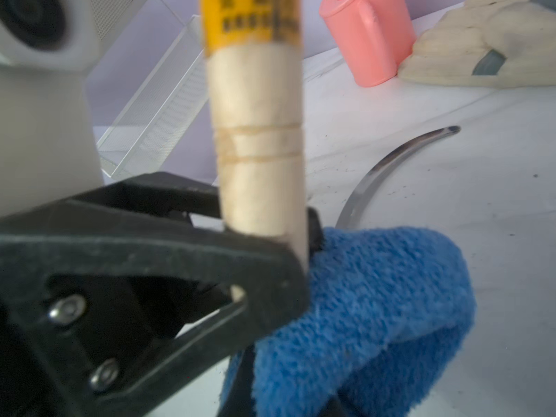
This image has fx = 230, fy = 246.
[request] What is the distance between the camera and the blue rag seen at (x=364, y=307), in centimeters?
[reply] 6.2 centimeters
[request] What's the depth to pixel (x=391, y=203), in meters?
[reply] 0.245 meters
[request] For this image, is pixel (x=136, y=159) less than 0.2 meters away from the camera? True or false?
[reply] false
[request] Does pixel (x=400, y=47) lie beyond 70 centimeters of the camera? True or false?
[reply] false
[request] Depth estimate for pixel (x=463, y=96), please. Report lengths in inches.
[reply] 9.7 inches
